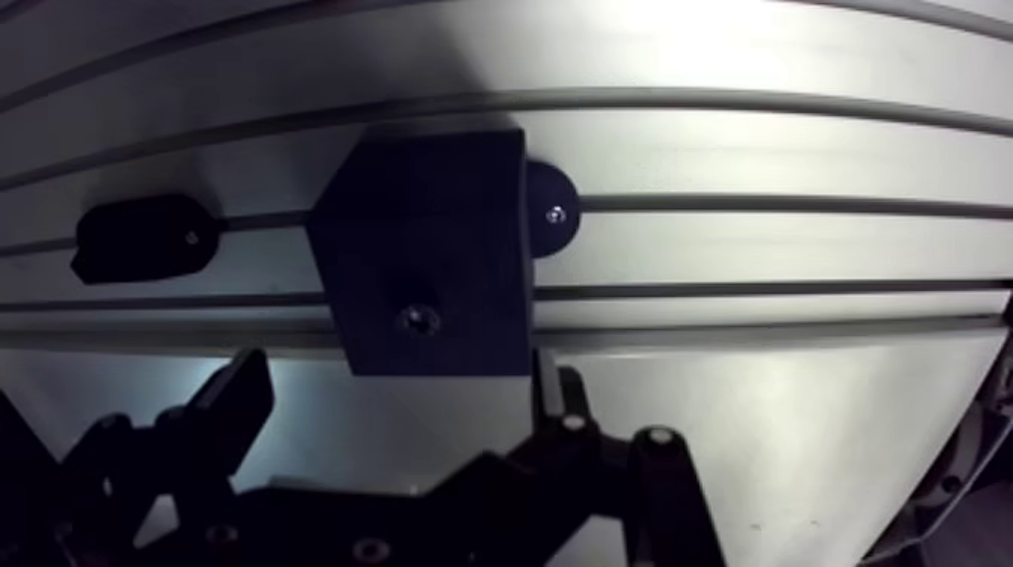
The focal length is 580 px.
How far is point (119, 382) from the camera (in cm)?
35.1
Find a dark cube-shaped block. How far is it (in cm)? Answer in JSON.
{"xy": [416, 226], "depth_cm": 19.1}
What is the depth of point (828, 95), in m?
0.213
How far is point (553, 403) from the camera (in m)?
0.137
